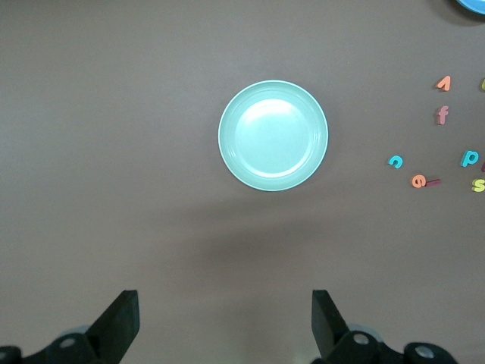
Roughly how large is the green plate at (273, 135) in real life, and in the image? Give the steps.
True size ≈ 19.9 cm
Edges: (273, 80), (273, 191)
Size in the image = 191 − 80 = 111 px
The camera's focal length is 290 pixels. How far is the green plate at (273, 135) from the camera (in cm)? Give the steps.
Distance = focal length × true size ÷ size in the image = 290 × 19.9 ÷ 111 = 52.0 cm
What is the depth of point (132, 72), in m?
0.533
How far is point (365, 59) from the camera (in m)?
0.527
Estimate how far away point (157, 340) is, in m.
0.628
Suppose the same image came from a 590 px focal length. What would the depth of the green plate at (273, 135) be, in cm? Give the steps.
Distance = focal length × true size ÷ size in the image = 590 × 19.9 ÷ 111 = 105.8 cm
